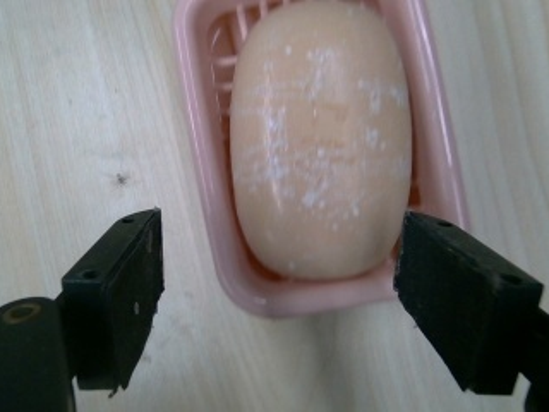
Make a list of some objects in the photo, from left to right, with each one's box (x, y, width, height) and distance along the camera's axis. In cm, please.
- pink plastic soap dish: [175, 0, 292, 318]; 13.0 cm
- orange soap bar: [230, 2, 182, 278]; 11.4 cm

